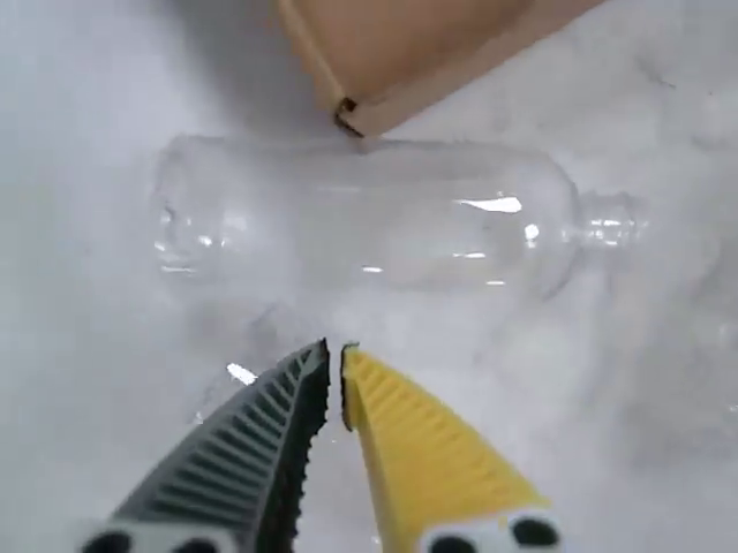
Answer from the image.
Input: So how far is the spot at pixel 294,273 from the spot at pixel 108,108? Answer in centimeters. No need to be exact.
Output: 8 cm.
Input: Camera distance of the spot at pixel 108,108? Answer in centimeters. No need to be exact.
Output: 17 cm.
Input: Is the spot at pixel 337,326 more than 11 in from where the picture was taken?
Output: No.
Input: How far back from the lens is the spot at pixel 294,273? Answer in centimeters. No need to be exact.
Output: 16 cm.
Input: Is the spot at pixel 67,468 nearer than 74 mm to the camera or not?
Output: No.
